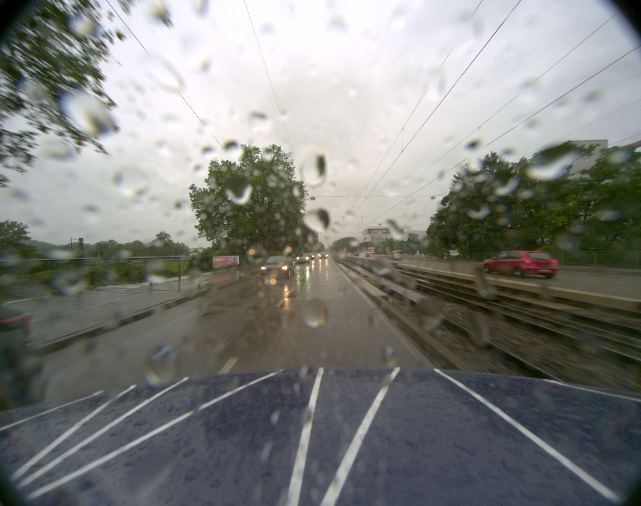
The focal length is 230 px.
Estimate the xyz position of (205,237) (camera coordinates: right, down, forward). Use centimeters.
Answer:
(-1560, -245, 3011)

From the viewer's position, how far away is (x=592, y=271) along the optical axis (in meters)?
15.2

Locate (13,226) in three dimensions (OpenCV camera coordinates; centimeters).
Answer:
(-5806, -541, 4241)

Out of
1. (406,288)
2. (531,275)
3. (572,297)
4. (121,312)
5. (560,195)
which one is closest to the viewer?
(121,312)

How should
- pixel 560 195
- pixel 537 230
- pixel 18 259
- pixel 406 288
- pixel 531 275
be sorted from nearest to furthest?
pixel 406 288 → pixel 531 275 → pixel 560 195 → pixel 537 230 → pixel 18 259

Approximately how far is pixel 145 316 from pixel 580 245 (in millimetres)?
31836

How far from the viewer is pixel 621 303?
5.95 m

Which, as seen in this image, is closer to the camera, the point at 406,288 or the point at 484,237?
the point at 406,288

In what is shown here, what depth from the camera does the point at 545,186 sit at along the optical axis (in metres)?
24.8

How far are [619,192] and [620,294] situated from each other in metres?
22.2

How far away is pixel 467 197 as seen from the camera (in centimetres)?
3364

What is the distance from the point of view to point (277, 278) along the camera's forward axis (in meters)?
12.8

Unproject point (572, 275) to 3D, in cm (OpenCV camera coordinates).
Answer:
(1125, 88, 1012)

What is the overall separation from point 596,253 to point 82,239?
209ft

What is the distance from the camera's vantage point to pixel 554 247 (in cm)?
2416

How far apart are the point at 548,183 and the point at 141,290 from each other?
37.2 m

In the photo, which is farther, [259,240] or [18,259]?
[18,259]

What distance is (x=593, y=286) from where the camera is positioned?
375 inches

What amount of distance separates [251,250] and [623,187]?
135ft

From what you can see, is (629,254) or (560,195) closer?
(629,254)

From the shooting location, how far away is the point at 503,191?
3114 centimetres

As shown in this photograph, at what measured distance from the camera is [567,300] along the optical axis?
283 inches

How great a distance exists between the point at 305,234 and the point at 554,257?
6411cm
